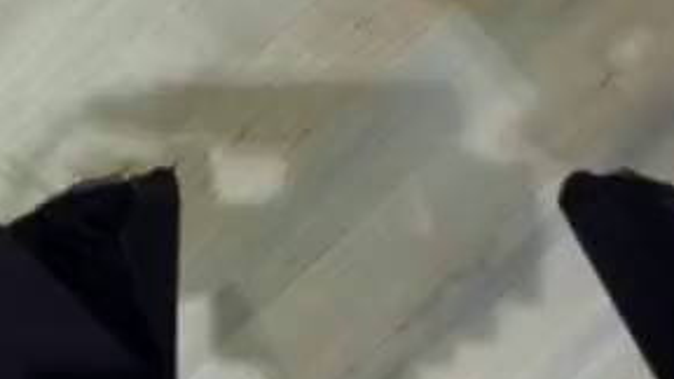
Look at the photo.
In this picture, how far from the camera is the surface at column 441, row 281? Use inches.
16.4 inches
Compute the depth of the surface at column 476, row 5 in camera coordinates. Use inches.
16.5 inches
What depth would a depth sensor at the camera report for the surface at column 579, row 307? Use inches.
16.7 inches
How far back from the lens is the surface at column 391, row 354? Use inches.
16.3 inches
Could you estimate how far the surface at column 445, row 78 is from the camera? Use inches.
16.4 inches
Let me know the depth of the surface at column 331, row 258. Use inches.
16.2 inches
Distance of the surface at column 663, row 115 from the lens? Use inches.
16.9 inches
